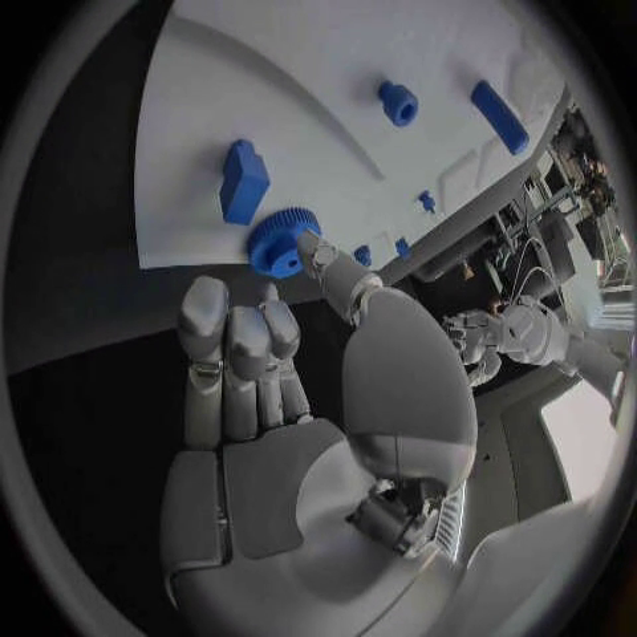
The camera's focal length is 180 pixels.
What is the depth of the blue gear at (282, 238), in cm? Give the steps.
Physical span ≈ 4.9 cm
Edges: (264, 273), (299, 208)
Span in pixels = sqrt((299 - 264)^2 + (273 - 208)^2) = 74 px
Distance = focal length * physical span / span in pixels = 180 * 4.9 / 74 = 11.9 cm
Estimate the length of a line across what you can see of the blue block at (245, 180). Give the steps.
Physical span ≈ 3.0 cm
Edges: (240, 223), (250, 142)
Span in pixels = sqrt((250 - 240)^2 + (223 - 142)^2) = 82 px
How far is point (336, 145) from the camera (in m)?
0.082
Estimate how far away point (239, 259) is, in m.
0.135
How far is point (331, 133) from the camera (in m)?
0.074
